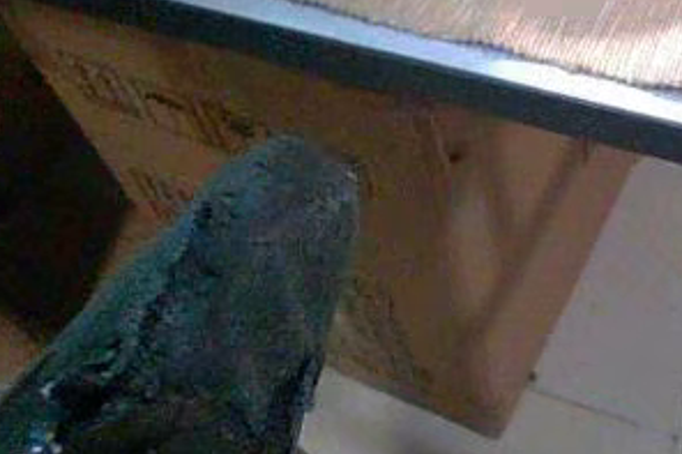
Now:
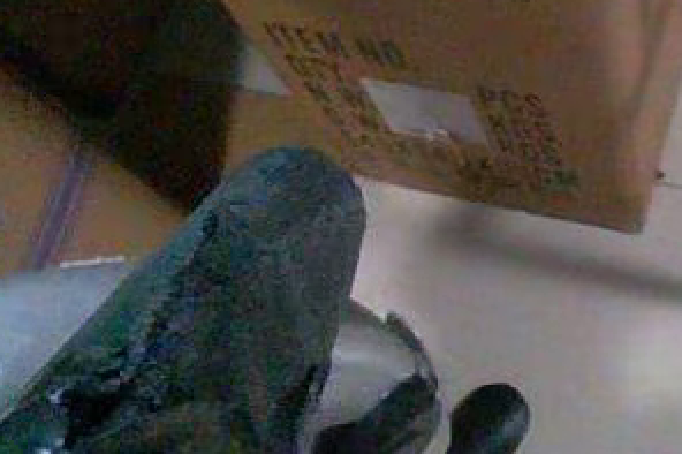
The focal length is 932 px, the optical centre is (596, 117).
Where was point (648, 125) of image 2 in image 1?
[513, 332]
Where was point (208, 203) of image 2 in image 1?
on the gripper
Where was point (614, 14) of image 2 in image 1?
[457, 233]
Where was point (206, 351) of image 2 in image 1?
on the gripper
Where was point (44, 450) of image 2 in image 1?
on the gripper
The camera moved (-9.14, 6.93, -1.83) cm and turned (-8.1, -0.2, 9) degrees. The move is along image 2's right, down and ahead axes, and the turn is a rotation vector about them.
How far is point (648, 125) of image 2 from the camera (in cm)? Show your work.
In image 1: (513, 332)
Lens distortion: small
Corrected for the turn = (513, 332) rotated by (8.1, 0.2, -9) degrees = (542, 207)
Parallax in x = 542 - 648 = -106 px
Pixels from centre = 542 - 596 = -54 px
Depth = (focal length · move right - pixels from centre · move ahead) / parallax = (932 · (-9.14) - (-54) · (-1.83)) / (-106) = (-8518.48 - 98.82) / (-106) = -8617.3 / (-106) = 81.3 cm
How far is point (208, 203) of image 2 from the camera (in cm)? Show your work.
In image 1: it moves with the camera, so can't triangulate
Depth ≈ 8.2 cm
